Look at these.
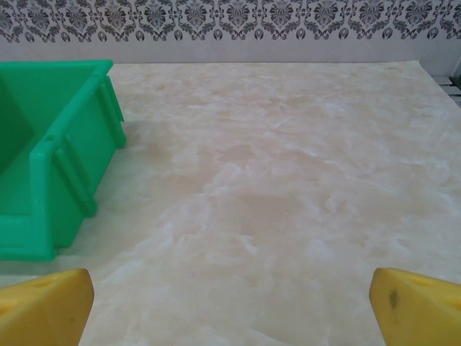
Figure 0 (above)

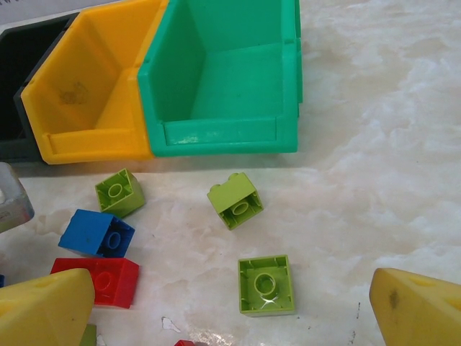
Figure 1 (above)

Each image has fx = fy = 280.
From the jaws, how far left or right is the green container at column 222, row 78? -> left: 0.8 centimetres
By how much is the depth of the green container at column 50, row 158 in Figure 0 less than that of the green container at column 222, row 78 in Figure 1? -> 13.9 centimetres
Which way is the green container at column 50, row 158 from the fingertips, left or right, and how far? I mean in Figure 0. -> left: 11.1 centimetres
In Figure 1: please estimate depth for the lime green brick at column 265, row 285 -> 17.9 centimetres
